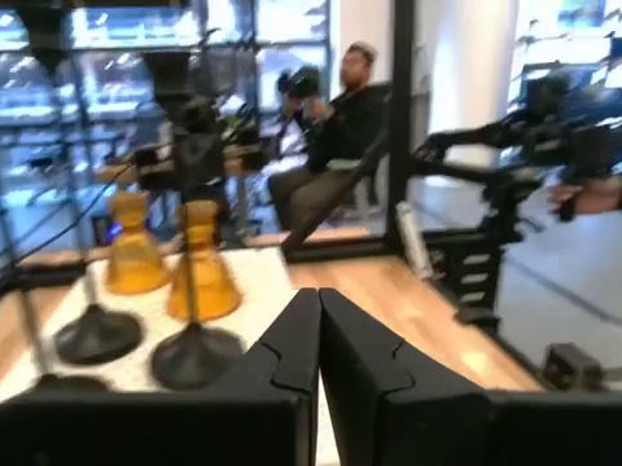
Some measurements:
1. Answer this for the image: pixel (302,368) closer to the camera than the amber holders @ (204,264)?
yes
